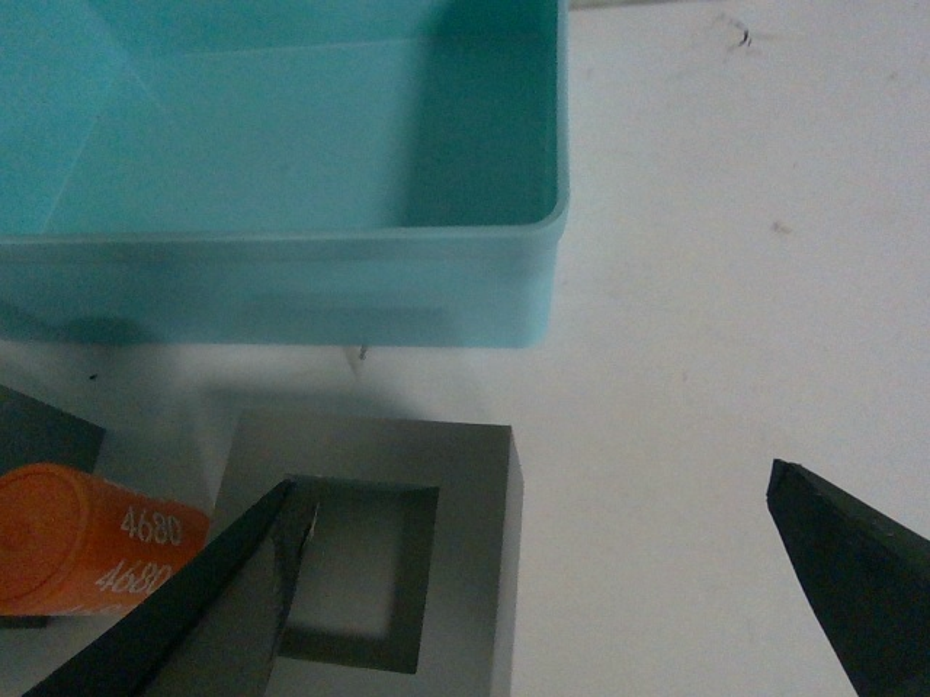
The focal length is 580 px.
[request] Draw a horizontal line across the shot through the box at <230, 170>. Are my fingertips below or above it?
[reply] below
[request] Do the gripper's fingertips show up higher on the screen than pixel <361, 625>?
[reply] yes
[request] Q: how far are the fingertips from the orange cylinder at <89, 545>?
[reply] 0.154 meters
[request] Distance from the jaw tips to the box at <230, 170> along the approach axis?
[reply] 0.285 meters
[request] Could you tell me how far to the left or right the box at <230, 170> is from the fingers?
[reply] left 0.153 meters
